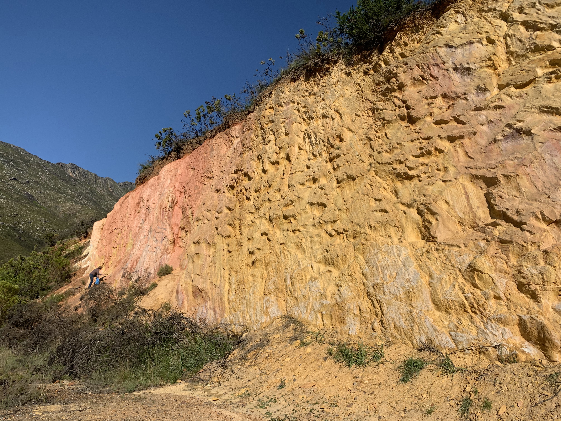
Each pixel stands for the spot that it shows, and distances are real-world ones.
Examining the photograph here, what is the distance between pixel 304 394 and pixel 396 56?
712 cm

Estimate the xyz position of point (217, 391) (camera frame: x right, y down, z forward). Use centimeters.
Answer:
(-107, 308, 598)

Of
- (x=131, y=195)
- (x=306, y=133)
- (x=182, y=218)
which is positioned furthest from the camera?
(x=131, y=195)

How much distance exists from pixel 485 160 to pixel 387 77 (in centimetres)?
318

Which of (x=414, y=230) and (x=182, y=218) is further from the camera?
(x=182, y=218)

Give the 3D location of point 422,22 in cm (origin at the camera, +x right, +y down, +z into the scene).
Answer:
(314, -415, 777)

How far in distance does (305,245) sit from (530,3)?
6.10 meters

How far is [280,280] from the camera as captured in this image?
7.49 m

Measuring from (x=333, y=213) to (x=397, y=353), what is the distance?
9.61 ft

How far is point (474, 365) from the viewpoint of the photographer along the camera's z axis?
173 inches

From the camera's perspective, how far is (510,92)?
5.88 meters

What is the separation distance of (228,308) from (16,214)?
43235mm

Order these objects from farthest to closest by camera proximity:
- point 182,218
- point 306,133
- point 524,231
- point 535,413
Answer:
point 182,218 > point 306,133 > point 524,231 > point 535,413

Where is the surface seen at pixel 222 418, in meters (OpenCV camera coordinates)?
(-0.79, 2.81, 4.75)

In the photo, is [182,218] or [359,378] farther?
[182,218]

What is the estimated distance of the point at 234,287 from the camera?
330 inches

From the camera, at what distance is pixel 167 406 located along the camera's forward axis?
529 cm

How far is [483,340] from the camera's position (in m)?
4.52

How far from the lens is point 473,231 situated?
17.3 ft

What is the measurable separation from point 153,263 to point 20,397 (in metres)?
7.93

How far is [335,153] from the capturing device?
25.8 ft

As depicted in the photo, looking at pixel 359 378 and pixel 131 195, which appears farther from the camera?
pixel 131 195

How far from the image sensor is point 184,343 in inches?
296
